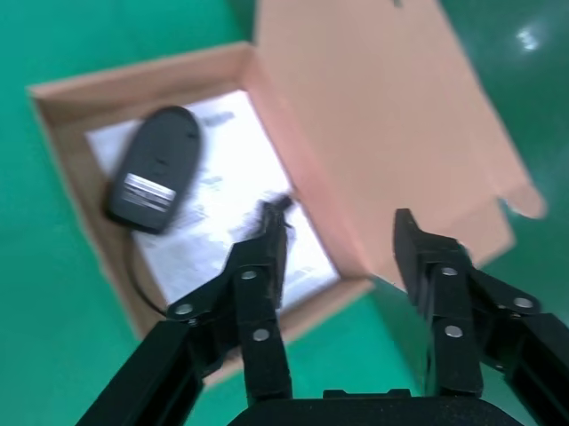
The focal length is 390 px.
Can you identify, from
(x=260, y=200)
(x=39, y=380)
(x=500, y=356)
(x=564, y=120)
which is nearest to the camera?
(x=500, y=356)

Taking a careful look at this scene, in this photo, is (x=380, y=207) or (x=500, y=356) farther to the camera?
(x=380, y=207)

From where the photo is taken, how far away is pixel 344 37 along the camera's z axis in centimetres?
37.1

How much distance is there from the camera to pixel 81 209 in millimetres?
324

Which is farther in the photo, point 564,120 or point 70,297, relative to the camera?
point 564,120

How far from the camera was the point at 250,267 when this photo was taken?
0.121 metres

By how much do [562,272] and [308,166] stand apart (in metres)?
0.381

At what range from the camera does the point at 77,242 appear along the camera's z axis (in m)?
0.323

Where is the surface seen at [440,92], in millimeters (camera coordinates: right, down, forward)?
(164, -126, 393)

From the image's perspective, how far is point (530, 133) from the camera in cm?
49.2

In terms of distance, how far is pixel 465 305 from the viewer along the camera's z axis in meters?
0.098

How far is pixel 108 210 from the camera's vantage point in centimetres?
32.6

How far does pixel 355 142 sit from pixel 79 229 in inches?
9.71

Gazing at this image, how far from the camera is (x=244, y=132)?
1.296 feet

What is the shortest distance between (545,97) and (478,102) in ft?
0.595

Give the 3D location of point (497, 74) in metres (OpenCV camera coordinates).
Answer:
(0.285, -0.186, 0.496)

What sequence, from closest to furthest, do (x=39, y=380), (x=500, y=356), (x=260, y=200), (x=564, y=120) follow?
(x=500, y=356) → (x=39, y=380) → (x=260, y=200) → (x=564, y=120)

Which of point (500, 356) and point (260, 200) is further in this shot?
point (260, 200)

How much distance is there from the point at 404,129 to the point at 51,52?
0.328 meters

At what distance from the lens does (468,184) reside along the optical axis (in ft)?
1.289

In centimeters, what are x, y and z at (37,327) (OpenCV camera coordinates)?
(-18.1, 8.4, 29.9)

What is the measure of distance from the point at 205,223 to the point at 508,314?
0.954 feet

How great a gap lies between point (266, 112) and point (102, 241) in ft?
0.618
